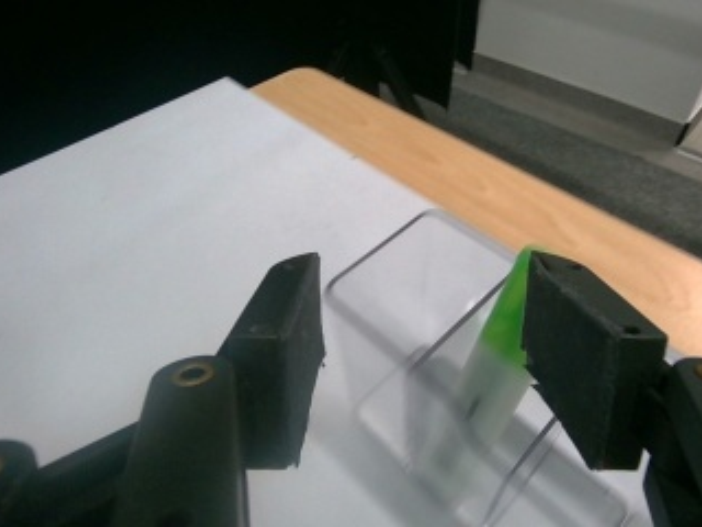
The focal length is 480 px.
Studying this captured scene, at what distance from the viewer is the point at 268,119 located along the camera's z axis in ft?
1.447

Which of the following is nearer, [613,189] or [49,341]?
[49,341]

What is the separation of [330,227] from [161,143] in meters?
0.191

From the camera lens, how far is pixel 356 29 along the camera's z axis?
1.342 m

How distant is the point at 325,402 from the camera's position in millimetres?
251

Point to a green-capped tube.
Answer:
[503,348]

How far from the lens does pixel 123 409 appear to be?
25.9cm

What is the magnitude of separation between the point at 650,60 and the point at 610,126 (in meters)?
0.219

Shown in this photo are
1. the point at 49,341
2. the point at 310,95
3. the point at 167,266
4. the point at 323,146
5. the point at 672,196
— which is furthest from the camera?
the point at 672,196

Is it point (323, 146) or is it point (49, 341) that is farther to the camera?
point (323, 146)

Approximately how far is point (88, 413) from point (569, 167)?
1.417 meters

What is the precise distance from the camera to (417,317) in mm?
180

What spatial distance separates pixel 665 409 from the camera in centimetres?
6.4

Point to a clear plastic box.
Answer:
[433, 363]

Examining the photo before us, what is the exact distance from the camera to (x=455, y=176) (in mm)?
396

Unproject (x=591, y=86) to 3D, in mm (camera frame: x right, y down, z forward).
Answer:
(801, -589, 1533)

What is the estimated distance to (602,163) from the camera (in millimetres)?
1383

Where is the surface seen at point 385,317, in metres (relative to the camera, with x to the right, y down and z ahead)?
(0.013, 0.020, 0.175)

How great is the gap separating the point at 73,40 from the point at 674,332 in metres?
1.007
